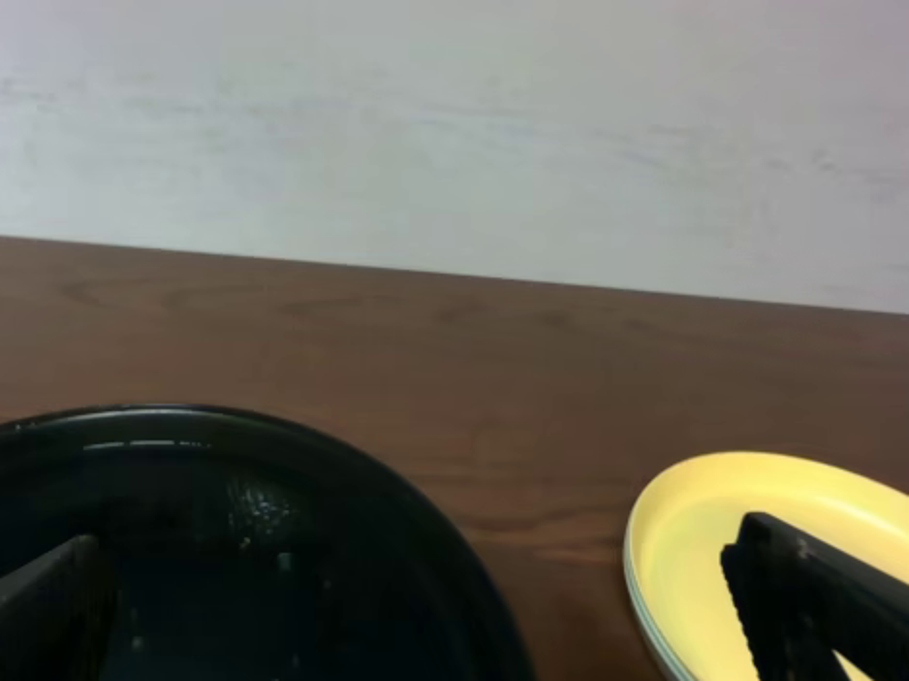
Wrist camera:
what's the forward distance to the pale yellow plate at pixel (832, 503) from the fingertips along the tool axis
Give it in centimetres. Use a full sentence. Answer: Projected onto the approach axis, the distance from the fingertips to the pale yellow plate at pixel (832, 503) comes to 20.4 centimetres.
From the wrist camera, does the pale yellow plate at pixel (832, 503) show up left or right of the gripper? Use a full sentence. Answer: In the photo, the pale yellow plate at pixel (832, 503) is found to the right of the gripper.
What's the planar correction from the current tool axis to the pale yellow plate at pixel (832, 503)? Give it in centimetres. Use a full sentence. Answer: To center the pale yellow plate at pixel (832, 503) on the tool axis, the gripper moves 23.3 centimetres right and 14.8 centimetres down.
